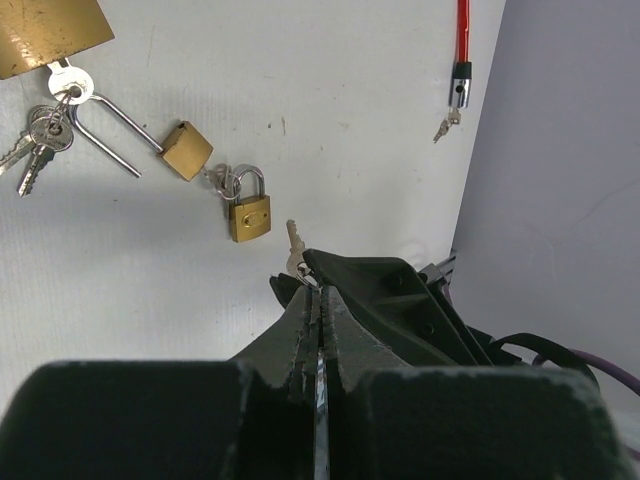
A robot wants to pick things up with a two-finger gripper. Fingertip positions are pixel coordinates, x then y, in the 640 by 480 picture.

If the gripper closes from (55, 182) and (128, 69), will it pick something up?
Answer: No

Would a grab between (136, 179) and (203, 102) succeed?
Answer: Yes

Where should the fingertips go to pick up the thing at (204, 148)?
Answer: [[150, 185], [202, 109]]

